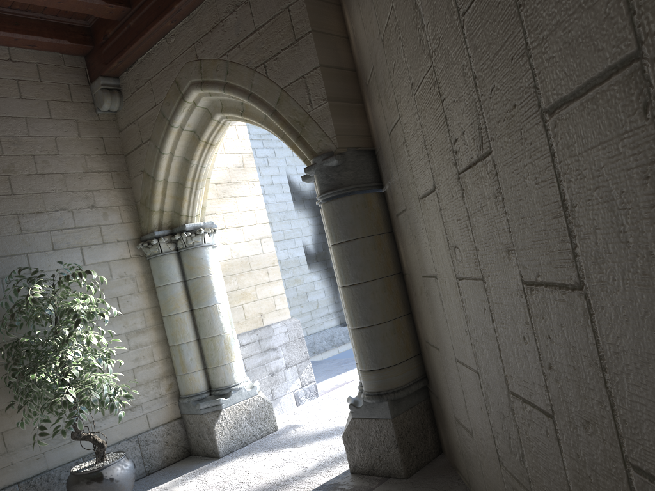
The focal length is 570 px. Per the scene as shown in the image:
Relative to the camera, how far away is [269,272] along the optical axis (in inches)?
207

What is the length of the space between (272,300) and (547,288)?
411 centimetres

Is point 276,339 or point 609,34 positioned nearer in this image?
point 609,34

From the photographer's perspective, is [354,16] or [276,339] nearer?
[354,16]

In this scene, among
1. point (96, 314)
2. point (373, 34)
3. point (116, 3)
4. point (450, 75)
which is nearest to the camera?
point (450, 75)

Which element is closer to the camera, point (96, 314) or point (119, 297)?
point (96, 314)

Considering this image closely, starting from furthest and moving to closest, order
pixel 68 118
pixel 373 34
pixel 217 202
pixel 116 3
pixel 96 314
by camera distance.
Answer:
pixel 217 202, pixel 68 118, pixel 116 3, pixel 96 314, pixel 373 34

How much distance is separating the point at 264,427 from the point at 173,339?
99 cm

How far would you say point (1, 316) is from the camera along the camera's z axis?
3.62 metres

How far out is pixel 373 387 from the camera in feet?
9.87

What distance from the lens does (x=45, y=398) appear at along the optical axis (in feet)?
10.9

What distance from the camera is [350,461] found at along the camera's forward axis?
127 inches

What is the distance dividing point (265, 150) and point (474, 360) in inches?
259

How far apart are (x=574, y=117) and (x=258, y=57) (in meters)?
2.59

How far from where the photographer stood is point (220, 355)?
4.30 metres

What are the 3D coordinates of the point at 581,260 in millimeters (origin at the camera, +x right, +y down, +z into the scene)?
(480, -21, 1069)

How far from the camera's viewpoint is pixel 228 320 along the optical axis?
4.40 m

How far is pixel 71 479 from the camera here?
11.1ft

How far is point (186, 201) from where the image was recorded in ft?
14.0

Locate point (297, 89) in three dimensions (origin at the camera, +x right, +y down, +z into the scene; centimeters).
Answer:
(-16, -99, 308)

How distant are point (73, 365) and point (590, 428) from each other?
310cm

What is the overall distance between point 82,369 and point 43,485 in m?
0.94

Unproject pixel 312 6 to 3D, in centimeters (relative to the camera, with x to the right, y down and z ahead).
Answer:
(-8, -140, 298)
